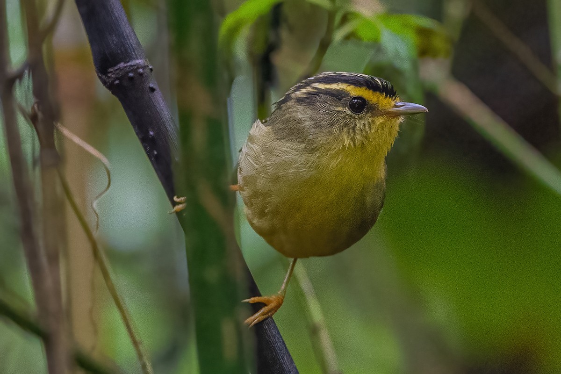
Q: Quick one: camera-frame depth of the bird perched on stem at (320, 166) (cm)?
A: About 17.4 centimeters
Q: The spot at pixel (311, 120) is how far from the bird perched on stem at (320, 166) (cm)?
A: About 1.3 centimeters
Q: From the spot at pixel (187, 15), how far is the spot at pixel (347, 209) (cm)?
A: About 8.3 centimeters
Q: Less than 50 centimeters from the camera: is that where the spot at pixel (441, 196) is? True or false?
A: True
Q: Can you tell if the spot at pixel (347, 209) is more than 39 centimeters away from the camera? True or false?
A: False
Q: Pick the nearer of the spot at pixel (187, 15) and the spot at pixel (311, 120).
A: The spot at pixel (187, 15)
